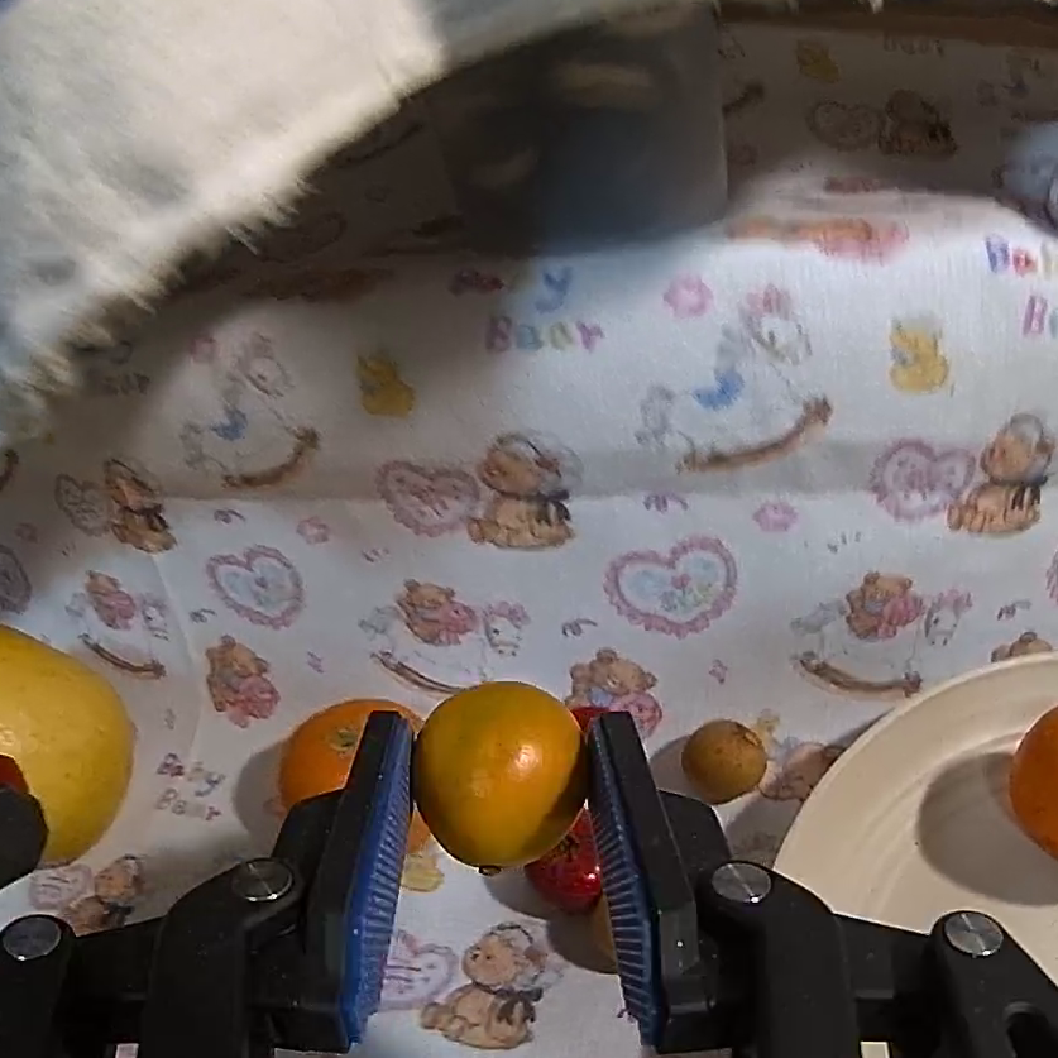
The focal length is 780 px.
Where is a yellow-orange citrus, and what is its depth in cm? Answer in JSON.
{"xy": [501, 771], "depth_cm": 11.1}
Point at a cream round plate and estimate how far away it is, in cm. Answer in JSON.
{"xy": [880, 819], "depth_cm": 17.9}
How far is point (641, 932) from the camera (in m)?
0.076
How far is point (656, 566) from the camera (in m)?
0.210
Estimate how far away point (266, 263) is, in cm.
25.7
